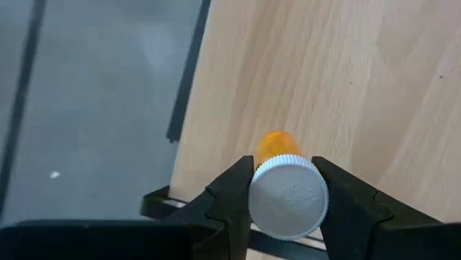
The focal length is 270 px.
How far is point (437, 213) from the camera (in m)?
0.163
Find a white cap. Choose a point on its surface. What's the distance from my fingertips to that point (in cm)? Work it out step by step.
Where the fingertips would meet: pixel (287, 169), depth ≈ 11.0 cm
White cap: pixel (289, 190), depth ≈ 8.2 cm
Ahead = object depth − fingertip depth = 8.2 − 11.0 = -2.8 cm
Right of the fingertips ≈ -0.2 cm
Down from the fingertips ≈ 0.1 cm
Straight-line distance = √(ahead² + right² + down²) = √((-2.8)² + (-0.2)² + 0.1²) = 2.8 cm
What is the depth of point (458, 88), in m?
0.160
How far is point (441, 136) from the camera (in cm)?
16.1
